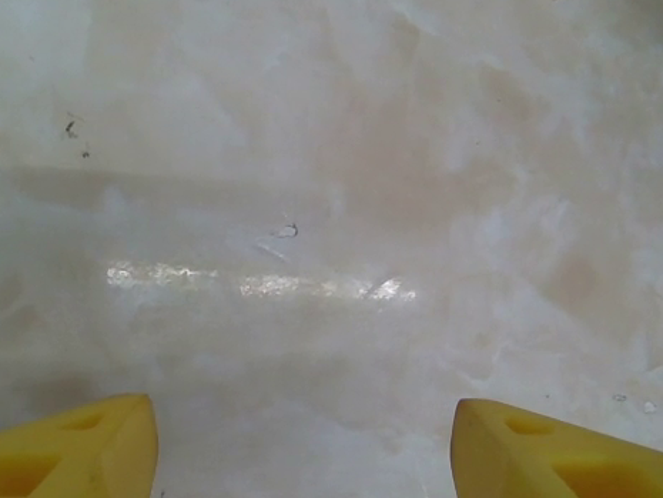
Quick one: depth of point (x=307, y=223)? 14.9 cm
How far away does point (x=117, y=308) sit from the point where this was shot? 12.6 cm
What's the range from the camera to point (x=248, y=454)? 13.9 cm
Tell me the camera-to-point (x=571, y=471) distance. 7.4 cm
